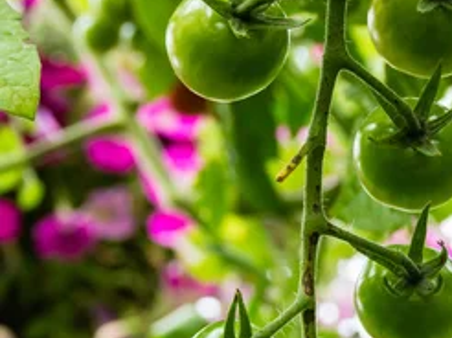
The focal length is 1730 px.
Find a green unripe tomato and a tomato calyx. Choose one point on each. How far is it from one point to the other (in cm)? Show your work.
Green unripe tomato: pixel (223, 48), depth: about 36.2 cm
Tomato calyx: pixel (239, 4), depth: about 35.4 cm
Gap across the image: about 1.0 cm
Depth gap = 36.2 - 35.4 = 0.8 cm
Distance = sqrt(gap across the image^2 + depth gap^2) = sqrt(1.0^2 + 0.8^2) = 1.3 cm
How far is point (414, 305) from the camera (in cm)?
37.0
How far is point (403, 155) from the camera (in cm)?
36.9
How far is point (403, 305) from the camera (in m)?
0.37
